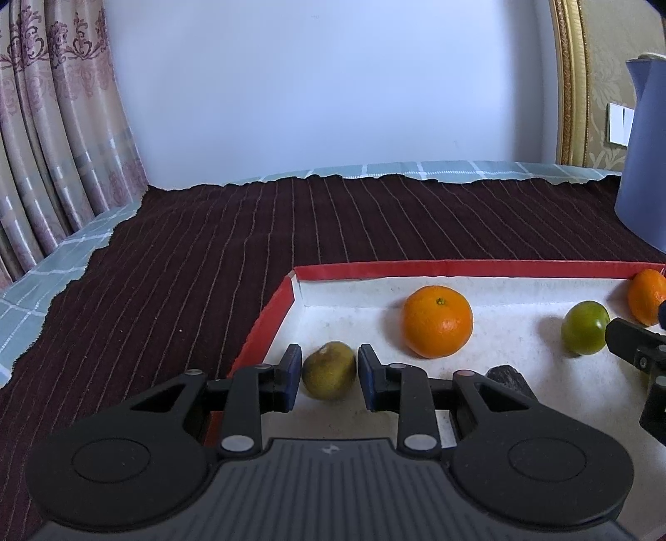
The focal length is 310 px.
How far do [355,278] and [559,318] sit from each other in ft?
0.475

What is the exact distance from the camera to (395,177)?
393 millimetres

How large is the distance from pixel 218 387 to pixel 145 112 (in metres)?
1.009

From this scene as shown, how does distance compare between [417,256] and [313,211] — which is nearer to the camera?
[417,256]

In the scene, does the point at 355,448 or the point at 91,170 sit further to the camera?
the point at 91,170

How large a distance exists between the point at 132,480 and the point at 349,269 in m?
0.169

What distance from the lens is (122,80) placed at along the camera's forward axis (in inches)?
26.82

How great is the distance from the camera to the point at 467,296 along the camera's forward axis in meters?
0.189

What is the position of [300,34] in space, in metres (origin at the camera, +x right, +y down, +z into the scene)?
(-0.068, -0.556, 0.552)

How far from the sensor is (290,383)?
107 mm

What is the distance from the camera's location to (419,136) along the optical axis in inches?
25.55

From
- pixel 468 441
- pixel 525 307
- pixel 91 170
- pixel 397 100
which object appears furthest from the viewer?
pixel 91 170

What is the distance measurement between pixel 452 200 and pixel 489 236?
8.2 cm

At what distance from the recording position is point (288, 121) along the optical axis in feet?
2.293

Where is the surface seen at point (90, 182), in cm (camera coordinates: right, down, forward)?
(-74.5, -29.4, 72.3)

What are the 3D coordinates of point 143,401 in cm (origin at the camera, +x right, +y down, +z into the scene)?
(-5.3, 3.5, 7.2)

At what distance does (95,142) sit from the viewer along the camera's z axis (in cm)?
71.4

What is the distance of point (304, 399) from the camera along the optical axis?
0.525 ft

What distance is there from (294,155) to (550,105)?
2.081 feet

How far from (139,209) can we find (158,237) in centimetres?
19.6

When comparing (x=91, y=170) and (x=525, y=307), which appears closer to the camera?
(x=525, y=307)

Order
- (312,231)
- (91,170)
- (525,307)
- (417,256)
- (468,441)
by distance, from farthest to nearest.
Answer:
(91,170), (312,231), (417,256), (525,307), (468,441)

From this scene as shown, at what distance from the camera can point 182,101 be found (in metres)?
0.709
